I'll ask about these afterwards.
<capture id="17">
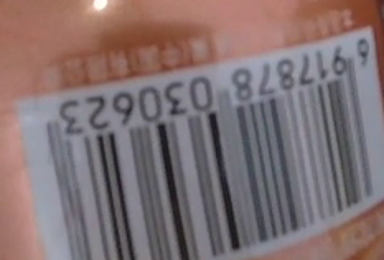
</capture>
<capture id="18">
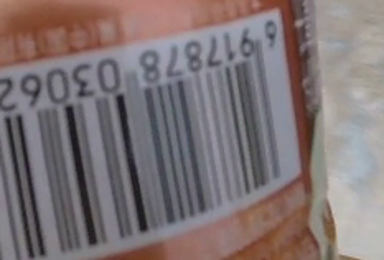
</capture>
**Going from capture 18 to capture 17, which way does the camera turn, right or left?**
left

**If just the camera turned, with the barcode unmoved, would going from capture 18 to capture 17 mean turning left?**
yes

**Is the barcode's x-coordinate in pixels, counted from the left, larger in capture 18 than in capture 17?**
no

